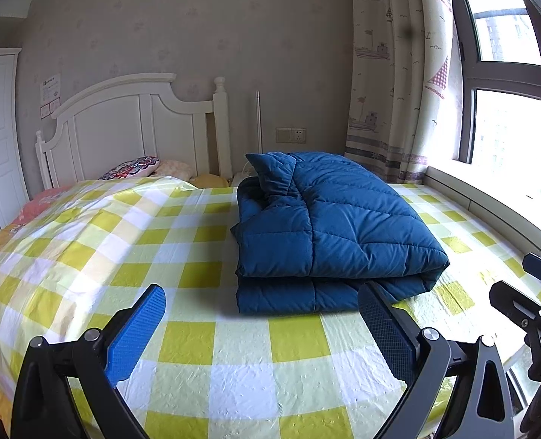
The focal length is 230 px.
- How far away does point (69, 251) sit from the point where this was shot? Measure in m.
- The camera is 0.272 m from point (69, 251).
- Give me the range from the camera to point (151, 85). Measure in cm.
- Maybe 103.2 cm.
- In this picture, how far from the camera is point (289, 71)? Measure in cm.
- 107.8 cm from the camera.
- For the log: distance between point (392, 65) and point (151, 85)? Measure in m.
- About 1.254 m.
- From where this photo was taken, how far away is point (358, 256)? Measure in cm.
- Roughly 21.3 cm.
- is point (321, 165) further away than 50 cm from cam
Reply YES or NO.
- NO
